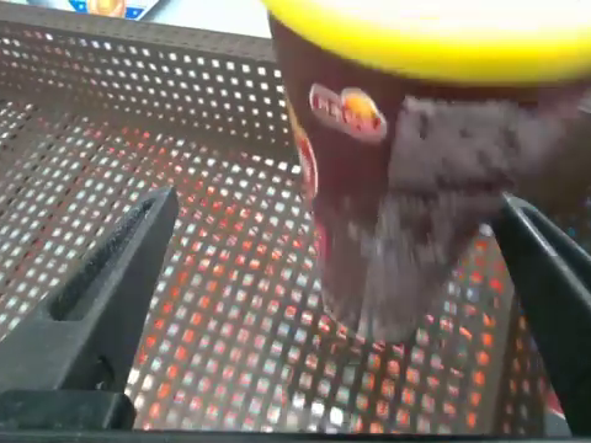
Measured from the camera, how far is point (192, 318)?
0.25 m

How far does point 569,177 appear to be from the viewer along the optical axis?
214 millimetres

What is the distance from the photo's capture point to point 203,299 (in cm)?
25.8

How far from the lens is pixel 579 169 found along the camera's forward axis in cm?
20.6
